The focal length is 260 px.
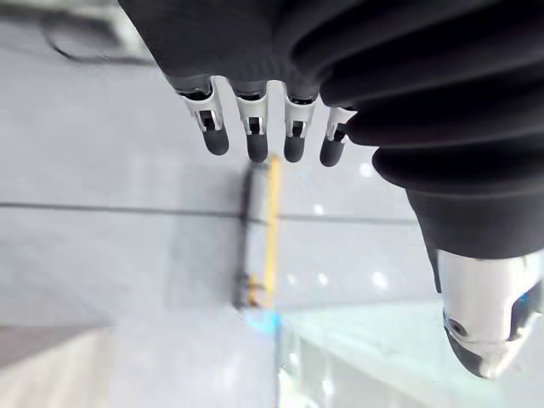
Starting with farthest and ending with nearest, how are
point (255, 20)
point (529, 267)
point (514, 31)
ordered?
point (529, 267), point (255, 20), point (514, 31)

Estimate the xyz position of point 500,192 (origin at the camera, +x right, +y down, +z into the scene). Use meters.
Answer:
(0.066, -0.006, 0.076)

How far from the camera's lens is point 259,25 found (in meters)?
0.066

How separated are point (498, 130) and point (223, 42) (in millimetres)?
76

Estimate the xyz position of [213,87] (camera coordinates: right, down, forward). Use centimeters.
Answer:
(-3.0, -5.8, 11.9)

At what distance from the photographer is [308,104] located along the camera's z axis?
145 mm

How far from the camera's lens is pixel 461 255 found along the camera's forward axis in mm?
106

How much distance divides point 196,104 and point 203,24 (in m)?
0.058

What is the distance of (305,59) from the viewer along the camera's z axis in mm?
67

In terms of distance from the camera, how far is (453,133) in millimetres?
69

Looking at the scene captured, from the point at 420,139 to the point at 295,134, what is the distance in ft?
0.321

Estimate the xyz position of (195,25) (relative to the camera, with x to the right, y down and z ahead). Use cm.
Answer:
(-2.3, -5.0, 6.9)

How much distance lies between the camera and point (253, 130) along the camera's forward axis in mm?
162

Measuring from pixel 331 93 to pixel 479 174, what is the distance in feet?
0.170

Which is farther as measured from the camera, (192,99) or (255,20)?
(192,99)

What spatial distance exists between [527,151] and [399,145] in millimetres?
33

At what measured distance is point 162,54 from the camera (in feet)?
0.269

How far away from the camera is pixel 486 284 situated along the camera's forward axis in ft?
0.351

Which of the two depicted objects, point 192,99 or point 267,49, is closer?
point 267,49

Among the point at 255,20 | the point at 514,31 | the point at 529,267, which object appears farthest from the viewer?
the point at 529,267

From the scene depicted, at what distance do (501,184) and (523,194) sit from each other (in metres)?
0.010

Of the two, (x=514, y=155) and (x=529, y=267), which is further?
(x=529, y=267)

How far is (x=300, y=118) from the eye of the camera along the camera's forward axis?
15.3 centimetres
